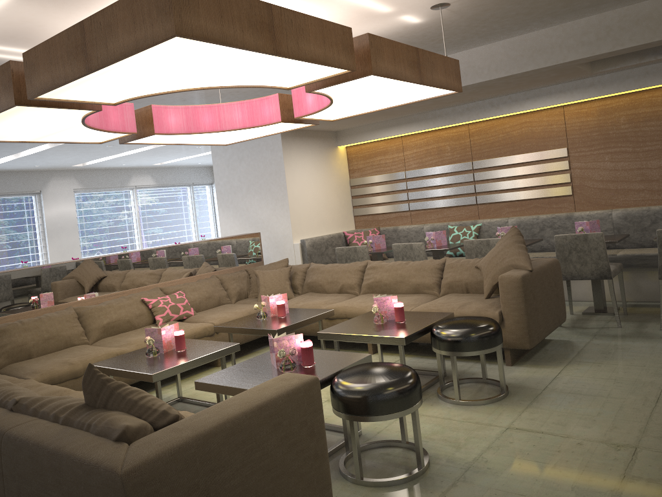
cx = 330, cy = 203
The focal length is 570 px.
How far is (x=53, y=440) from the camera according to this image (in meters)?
1.70

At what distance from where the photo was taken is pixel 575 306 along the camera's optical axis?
541 cm

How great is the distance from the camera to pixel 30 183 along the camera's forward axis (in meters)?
10.8

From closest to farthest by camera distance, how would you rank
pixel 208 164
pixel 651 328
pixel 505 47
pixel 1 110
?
1. pixel 1 110
2. pixel 651 328
3. pixel 505 47
4. pixel 208 164

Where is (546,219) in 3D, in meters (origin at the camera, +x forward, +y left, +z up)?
(6.05, -2.28, -0.16)

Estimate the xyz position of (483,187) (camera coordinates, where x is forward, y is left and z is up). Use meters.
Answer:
(6.61, -1.76, 0.19)

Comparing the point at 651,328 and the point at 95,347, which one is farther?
the point at 651,328

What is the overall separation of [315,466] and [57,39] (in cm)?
209

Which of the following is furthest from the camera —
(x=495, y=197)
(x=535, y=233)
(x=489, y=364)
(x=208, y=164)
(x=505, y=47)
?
(x=208, y=164)

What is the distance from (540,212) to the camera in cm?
626

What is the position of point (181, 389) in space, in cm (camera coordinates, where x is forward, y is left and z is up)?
(394, 103, -128)

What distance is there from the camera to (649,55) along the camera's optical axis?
5.16 meters

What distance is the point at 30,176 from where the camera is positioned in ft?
35.3

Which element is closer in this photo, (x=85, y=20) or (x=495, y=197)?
(x=85, y=20)

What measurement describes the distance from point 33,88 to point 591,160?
520 centimetres

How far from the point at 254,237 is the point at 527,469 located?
4.24 m

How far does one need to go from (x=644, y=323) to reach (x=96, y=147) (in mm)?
7590

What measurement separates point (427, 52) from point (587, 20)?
1.89 metres

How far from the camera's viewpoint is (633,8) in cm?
444

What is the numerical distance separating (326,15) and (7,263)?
9152mm

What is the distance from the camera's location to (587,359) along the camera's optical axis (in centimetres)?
382

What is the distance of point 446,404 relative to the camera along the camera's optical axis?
3.31 meters

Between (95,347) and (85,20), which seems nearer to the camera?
(85,20)
